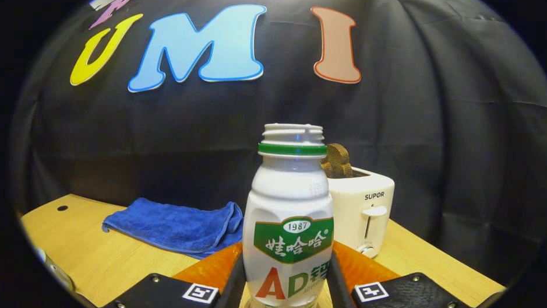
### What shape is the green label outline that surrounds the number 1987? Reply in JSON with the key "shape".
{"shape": "oval"}

### How far away does the toaster at pixel [369, 209] sit from the point where this was shot?
0.210m

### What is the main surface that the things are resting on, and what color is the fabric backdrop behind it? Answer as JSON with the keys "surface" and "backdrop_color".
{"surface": "light wooden table", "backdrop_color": "black"}

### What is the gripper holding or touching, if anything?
A white plastic bottle

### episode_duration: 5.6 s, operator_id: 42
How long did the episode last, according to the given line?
The episode lasted 5.6 seconds.

